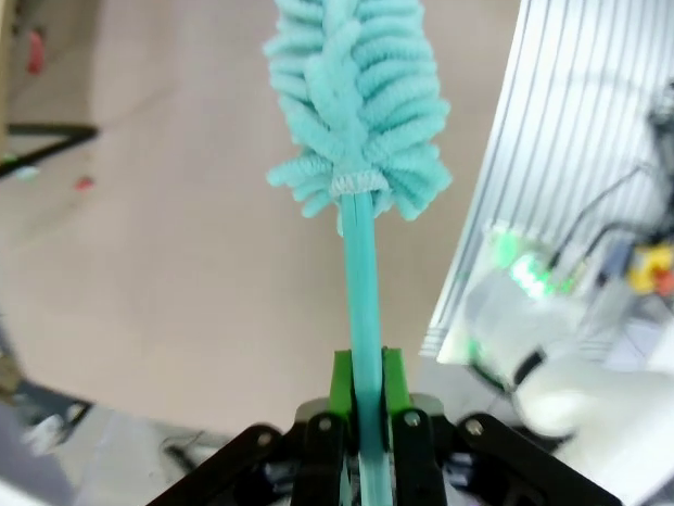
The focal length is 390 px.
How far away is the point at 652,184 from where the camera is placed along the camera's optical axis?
0.521 meters

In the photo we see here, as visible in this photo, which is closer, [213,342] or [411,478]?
[411,478]

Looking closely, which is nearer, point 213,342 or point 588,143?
point 213,342

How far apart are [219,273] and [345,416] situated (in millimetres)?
336

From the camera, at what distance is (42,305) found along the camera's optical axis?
1.401 feet

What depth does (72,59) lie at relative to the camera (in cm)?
30.7

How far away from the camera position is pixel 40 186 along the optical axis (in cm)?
36.2

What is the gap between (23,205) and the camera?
370 mm

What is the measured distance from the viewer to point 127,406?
50.1 cm

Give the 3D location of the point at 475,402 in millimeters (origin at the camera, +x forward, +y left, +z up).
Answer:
(1670, -646, -694)

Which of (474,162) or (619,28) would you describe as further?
(619,28)

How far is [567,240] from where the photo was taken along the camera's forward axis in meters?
0.551

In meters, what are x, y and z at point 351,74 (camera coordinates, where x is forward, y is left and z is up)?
(0.108, -0.004, 0.053)

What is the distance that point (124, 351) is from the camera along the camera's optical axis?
458mm

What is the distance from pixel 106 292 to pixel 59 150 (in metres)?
0.202

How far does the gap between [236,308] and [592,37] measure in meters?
0.618

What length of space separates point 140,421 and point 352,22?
2.168m

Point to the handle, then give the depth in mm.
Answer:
(365, 276), 122 mm
